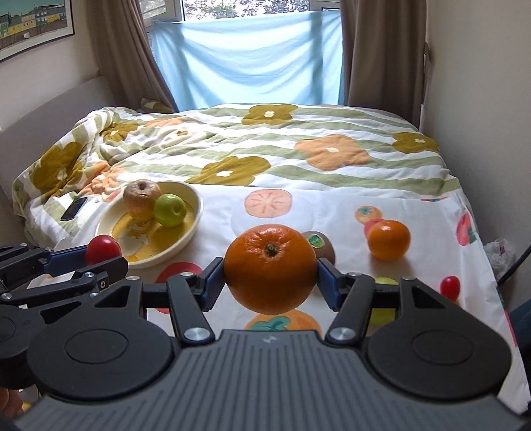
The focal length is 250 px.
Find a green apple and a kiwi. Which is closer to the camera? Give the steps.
Green apple: at (170, 208), depth: about 35.8 cm
Kiwi: at (323, 249), depth: about 29.7 cm
Comparison: 29.7 < 35.8
Answer: kiwi
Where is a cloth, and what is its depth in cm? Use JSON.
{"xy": [384, 35], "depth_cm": 103.8}
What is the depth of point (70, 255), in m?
0.146
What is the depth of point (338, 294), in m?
0.095
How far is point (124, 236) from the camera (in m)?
0.373
